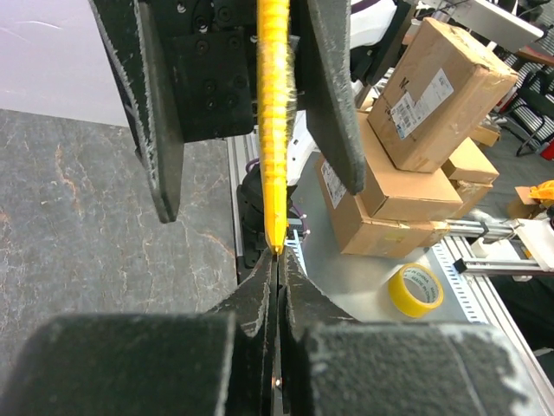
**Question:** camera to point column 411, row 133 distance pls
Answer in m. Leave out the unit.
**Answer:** 0.620

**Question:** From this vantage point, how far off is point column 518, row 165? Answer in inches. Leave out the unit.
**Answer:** 122.0

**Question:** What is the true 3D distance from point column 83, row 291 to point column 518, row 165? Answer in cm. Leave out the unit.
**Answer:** 362.6

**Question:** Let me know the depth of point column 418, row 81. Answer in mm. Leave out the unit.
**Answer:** 601

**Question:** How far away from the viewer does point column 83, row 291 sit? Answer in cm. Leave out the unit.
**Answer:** 49.7

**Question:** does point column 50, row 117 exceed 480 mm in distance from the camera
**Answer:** yes

